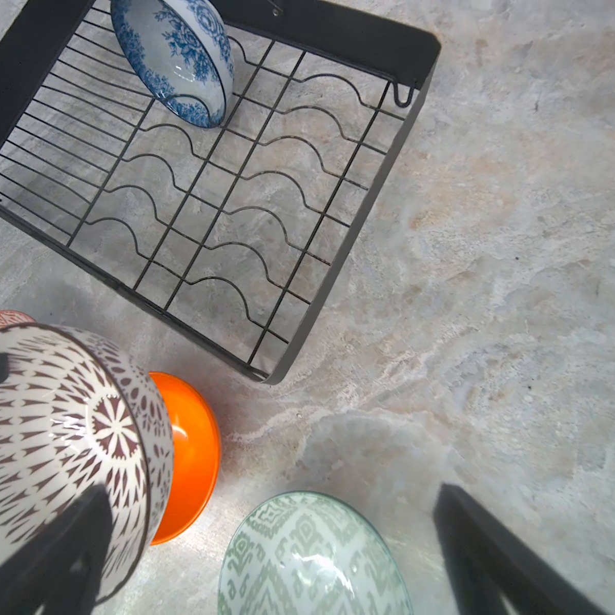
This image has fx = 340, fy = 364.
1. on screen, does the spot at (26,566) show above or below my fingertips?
In the image, the spot at (26,566) is below the fingertips.
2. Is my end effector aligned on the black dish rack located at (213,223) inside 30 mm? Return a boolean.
false
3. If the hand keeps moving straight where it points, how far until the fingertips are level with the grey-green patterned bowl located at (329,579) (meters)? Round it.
0.07 m.
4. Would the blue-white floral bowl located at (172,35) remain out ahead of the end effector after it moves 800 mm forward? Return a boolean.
false
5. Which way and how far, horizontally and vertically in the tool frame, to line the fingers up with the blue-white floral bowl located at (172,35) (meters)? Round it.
To center the blue-white floral bowl located at (172,35) on the tool axis, the gripper moves 0.09 m to the left and 0.16 m up.
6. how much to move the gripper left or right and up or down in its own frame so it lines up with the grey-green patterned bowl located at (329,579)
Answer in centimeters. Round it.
Move the gripper 4 cm to the right and 18 cm down.
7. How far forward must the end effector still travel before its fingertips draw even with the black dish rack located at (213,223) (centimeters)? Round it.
Estimated 27 cm.
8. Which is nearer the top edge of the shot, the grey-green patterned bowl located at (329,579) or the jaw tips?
The jaw tips are nearer the top of the shot than the grey-green patterned bowl located at (329,579).
